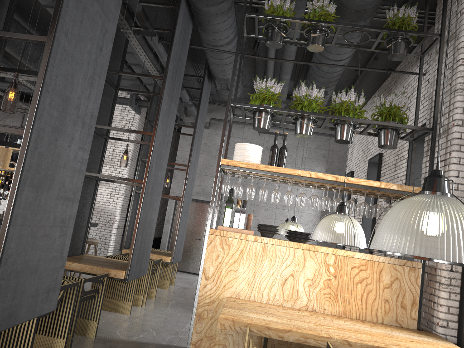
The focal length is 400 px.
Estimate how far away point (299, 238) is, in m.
4.58
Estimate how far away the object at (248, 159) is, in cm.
480.5
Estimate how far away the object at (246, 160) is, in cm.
480.2
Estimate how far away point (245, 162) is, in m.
4.78
